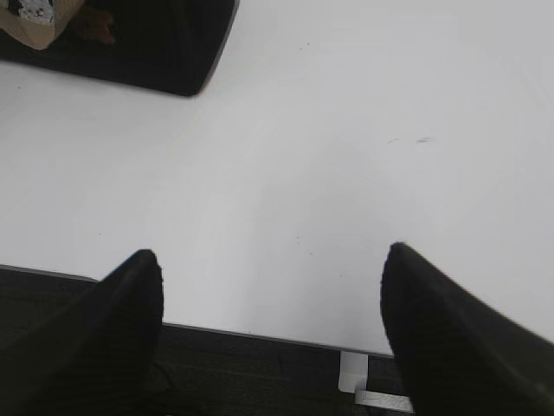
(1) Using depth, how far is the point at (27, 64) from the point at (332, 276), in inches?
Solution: 13.6
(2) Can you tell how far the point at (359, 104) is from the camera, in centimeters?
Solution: 40.2
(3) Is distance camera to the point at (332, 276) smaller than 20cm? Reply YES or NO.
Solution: NO
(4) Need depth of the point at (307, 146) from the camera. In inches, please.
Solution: 15.0
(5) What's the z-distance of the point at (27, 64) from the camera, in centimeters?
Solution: 40.5
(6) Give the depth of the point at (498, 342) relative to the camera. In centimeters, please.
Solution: 7.4
